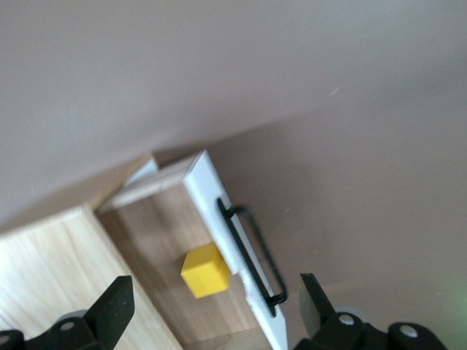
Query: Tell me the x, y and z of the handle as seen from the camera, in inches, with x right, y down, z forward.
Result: 0.5, 1.8, 14.4
